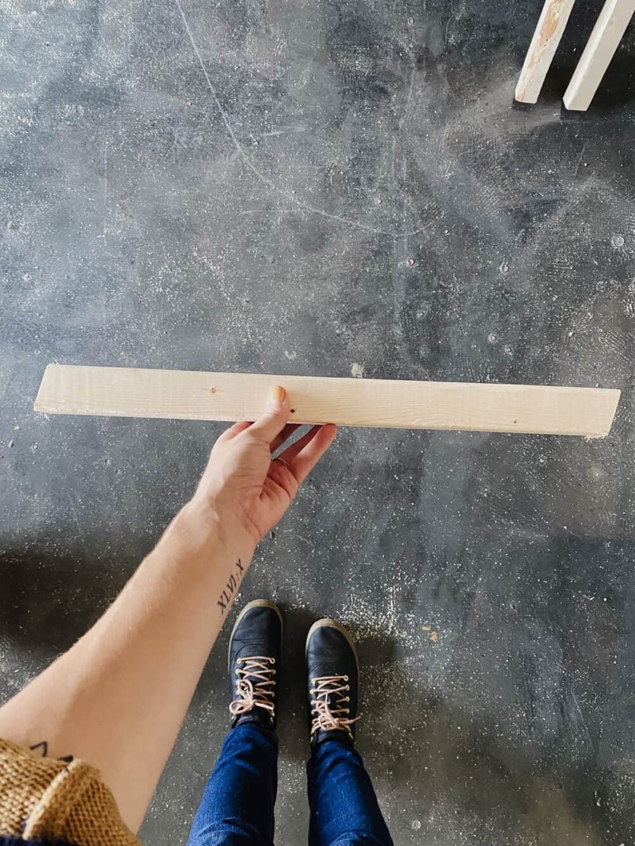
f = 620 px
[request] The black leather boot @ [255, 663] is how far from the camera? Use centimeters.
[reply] 117.4 centimeters
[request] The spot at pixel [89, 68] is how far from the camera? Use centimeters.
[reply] 134.6 centimeters
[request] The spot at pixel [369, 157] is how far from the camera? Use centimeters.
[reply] 132.6 centimeters
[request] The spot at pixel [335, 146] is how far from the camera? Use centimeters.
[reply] 133.1 centimeters
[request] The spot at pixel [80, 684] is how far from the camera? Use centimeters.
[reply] 72.8 centimeters
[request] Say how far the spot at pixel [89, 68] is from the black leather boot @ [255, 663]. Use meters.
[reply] 1.285 meters
